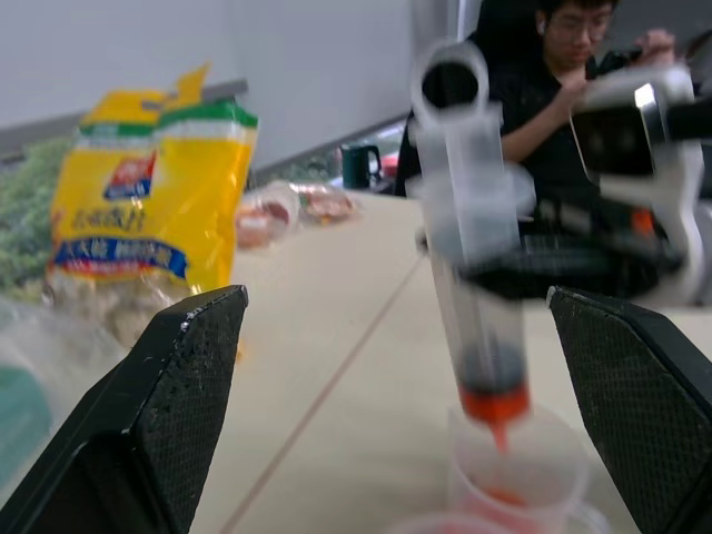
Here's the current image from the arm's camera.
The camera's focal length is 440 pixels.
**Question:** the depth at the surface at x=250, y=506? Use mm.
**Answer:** The distance from the camera to the surface at x=250, y=506 is 306 mm.

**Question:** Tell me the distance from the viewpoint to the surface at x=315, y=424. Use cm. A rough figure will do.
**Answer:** The surface at x=315, y=424 is at a depth of 37 cm.

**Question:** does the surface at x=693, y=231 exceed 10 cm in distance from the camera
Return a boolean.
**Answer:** True

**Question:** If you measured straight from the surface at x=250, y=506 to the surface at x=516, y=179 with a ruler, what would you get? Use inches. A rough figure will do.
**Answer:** Measured in 3D, the distance from the surface at x=250, y=506 to the surface at x=516, y=179 is 11 in.

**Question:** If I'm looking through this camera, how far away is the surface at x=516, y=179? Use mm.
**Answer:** Along the camera's viewing axis, the surface at x=516, y=179 is 175 mm out.

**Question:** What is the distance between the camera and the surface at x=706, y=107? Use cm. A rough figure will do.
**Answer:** The distance from the camera to the surface at x=706, y=107 is 17 cm.

